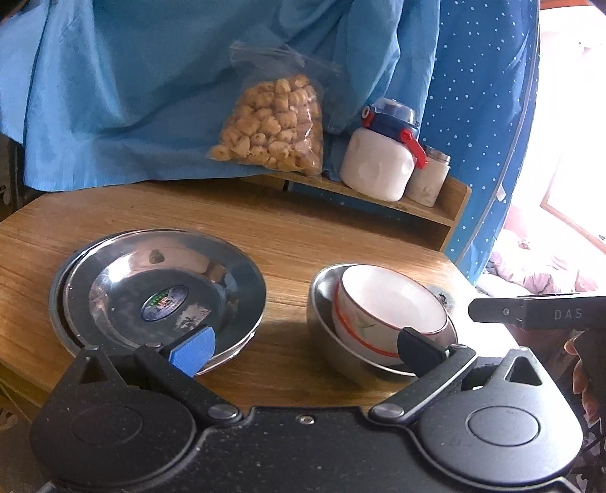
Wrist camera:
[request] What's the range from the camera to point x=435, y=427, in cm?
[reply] Roughly 4.9 centimeters.
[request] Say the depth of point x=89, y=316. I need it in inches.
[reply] Roughly 5.8 inches.
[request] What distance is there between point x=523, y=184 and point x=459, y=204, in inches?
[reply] Roughly 95.1 inches.
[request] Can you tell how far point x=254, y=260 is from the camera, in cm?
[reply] Roughly 31.3 centimeters.
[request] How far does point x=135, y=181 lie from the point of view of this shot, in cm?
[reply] Roughly 39.9 centimeters.
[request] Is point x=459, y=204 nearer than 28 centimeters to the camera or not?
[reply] No.
